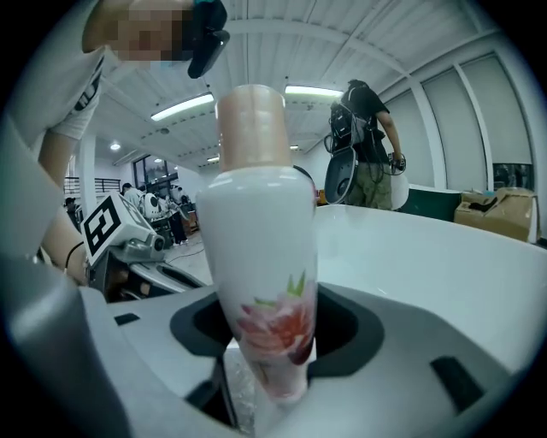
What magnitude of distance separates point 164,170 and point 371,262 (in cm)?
950.3

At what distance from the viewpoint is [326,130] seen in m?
4.262

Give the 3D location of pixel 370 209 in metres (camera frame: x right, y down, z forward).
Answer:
(0.635, -0.065, 0.749)

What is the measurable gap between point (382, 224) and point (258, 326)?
0.876 meters

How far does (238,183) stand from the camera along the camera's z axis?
5.1 centimetres

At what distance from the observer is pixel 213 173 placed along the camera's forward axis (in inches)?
233.10

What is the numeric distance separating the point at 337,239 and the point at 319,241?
6.54 inches

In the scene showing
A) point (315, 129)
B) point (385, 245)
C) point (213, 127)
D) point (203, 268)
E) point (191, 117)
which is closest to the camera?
point (385, 245)

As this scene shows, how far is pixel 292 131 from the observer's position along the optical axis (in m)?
4.125

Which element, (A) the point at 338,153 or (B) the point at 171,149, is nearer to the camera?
(A) the point at 338,153

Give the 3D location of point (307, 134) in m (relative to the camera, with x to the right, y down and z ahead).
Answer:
(1.264, -3.339, 4.524)

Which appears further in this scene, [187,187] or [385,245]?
[187,187]

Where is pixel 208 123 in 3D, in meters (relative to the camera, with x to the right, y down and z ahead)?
(-1.751, -2.485, 2.697)

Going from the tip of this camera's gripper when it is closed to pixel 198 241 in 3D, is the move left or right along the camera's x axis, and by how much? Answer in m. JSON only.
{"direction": "left", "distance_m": 2.044}

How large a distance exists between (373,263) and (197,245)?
11.050 feet

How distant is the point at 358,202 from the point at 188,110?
3564mm

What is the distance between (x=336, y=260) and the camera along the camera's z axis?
1.035 metres

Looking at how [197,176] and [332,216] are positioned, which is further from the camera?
[197,176]

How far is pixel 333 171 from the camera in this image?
1.028 m

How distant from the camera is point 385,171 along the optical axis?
0.864 metres

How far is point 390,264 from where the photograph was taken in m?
0.565

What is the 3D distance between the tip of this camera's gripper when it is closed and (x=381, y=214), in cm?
85.4

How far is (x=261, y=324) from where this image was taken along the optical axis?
6.0cm

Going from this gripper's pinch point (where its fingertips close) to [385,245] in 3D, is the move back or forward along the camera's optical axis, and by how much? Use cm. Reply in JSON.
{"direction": "forward", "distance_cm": 51.2}

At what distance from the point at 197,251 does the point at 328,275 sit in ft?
8.367

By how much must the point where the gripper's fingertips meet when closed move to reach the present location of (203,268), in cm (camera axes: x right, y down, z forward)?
(-99.9, 64.0, 151.5)

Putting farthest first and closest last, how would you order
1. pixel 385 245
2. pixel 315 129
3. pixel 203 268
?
pixel 315 129 > pixel 203 268 > pixel 385 245
